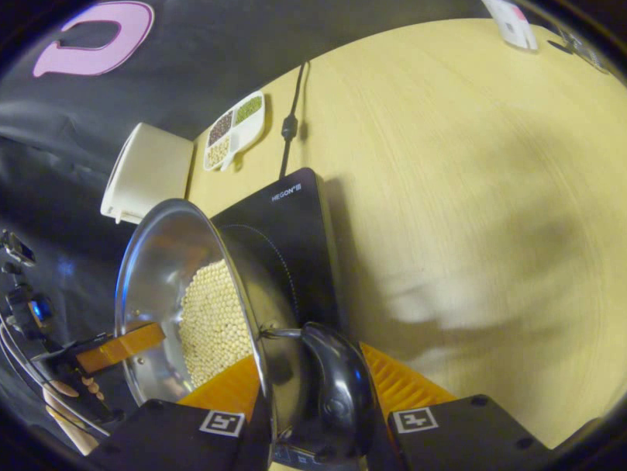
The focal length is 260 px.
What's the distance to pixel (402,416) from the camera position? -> 5.7 centimeters
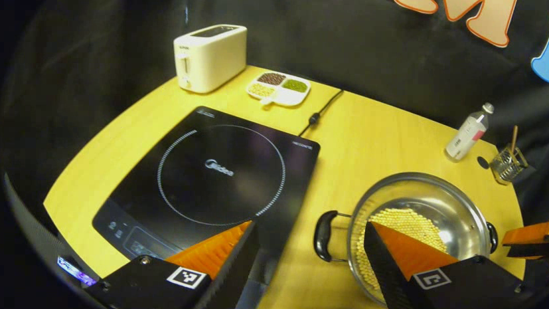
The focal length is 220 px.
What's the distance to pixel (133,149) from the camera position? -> 37.9 centimeters
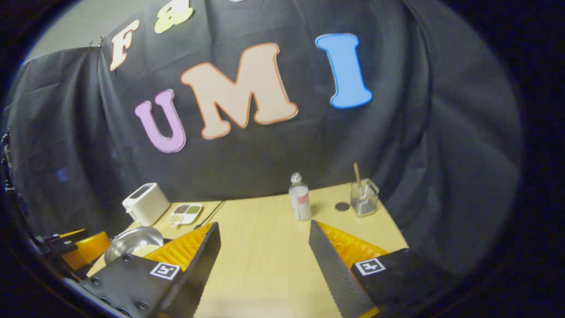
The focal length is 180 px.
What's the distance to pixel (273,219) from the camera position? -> 58.4 centimeters
